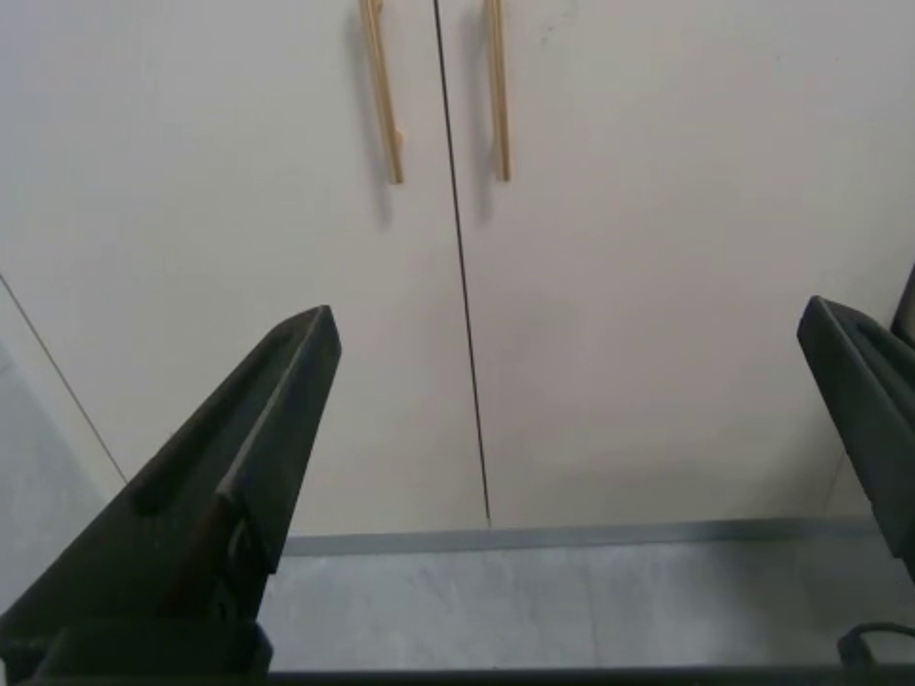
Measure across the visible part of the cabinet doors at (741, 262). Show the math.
Real size ≈ 40.1 cm
Edges: (464, 262), (912, 262)
Apparent size = 912 - 464 = 448 px
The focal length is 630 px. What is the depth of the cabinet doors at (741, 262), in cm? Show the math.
Distance = focal length × real size / apparent size = 630 × 40.1 / 448 = 56.4 cm
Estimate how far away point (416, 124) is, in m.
0.474
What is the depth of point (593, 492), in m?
0.727
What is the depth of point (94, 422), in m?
0.650
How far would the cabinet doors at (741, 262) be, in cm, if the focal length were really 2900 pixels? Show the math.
Distance = focal length × real size / apparent size = 2900 × 40.1 / 448 = 259.6 cm
